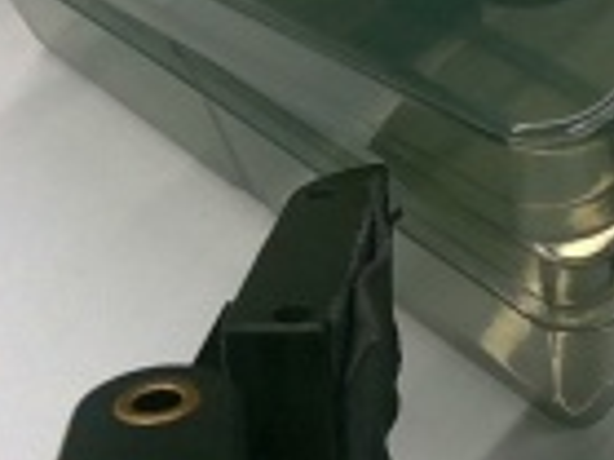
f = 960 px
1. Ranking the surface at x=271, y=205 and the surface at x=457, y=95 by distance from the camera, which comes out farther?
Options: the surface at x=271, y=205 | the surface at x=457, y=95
the surface at x=271, y=205
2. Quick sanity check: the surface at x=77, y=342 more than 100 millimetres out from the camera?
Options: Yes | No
Yes
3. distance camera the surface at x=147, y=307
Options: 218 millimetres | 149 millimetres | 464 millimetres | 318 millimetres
149 millimetres
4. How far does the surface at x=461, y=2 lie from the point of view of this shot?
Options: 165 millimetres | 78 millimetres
78 millimetres
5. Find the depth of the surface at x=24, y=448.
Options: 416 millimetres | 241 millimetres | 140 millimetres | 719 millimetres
140 millimetres
